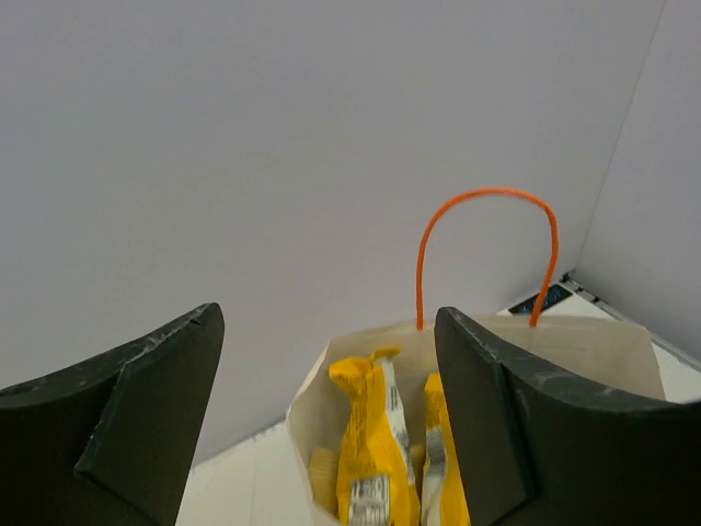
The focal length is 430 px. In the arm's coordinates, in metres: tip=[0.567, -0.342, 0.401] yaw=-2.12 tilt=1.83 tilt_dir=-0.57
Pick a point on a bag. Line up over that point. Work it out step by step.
Bag: pixel (612, 345)
Spot straight below the gripper: (352, 509)
Error right in the picture: about 0.167 m
Error up in the picture: about 0.079 m
Picture right, in the arm's axes = (cos(yaw), sin(yaw)) = (cos(-2.12), sin(-2.12)) = (-0.522, -0.853)
Picture up, in the arm's axes = (-sin(yaw), cos(yaw)) = (0.853, -0.522)
Move = error right * picture right + error up * picture up = 0.167 * (-0.522, -0.853) + 0.079 * (0.853, -0.522) = (-0.020, -0.184) m
New position = tip + move = (0.567, -0.342) + (-0.020, -0.184) = (0.547, -0.526) m
Length of the move = sqrt((-0.020)^2 + (-0.184)^2) = 0.185 m
Lined up to begin with (within 0.02 m)? 0.185 >= 0.02, so no
